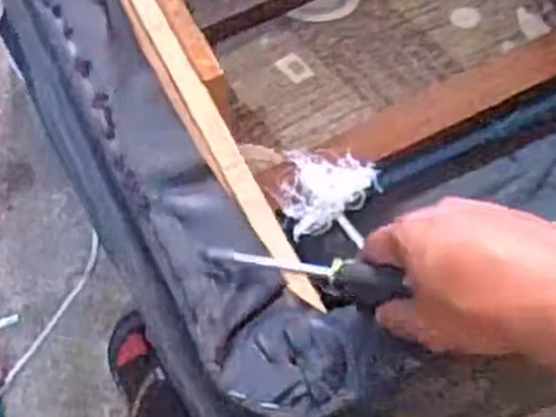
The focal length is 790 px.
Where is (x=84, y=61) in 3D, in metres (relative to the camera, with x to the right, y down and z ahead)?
(-0.146, -0.112, 0.587)

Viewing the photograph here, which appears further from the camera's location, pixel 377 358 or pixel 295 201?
pixel 295 201

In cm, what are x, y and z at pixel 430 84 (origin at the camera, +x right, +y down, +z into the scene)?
(14.3, -12.4, 85.0)

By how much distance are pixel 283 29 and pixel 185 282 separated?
418mm

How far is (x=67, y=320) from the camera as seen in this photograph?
118.2cm

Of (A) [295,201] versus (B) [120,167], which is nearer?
(B) [120,167]

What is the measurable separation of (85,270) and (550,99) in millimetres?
660

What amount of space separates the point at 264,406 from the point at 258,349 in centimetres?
3.5

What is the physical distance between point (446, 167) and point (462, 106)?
0.061 m

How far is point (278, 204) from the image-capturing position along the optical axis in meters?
0.767

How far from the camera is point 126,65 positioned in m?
0.584

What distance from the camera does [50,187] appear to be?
117.4 centimetres

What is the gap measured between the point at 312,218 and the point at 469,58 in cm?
23.8

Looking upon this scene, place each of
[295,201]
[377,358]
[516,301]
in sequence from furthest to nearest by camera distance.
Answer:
[295,201]
[377,358]
[516,301]

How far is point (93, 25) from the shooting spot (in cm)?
59.7

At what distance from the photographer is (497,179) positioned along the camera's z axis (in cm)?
88.4

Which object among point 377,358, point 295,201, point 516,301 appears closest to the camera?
point 516,301

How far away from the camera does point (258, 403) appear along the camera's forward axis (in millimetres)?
511

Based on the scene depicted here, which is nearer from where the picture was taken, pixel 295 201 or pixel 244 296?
pixel 244 296

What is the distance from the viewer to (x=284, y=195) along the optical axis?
0.768m

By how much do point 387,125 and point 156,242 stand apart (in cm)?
36.1

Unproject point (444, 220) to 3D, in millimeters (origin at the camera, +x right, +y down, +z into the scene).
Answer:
(80, 6, 441)

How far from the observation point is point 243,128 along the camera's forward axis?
0.820 meters
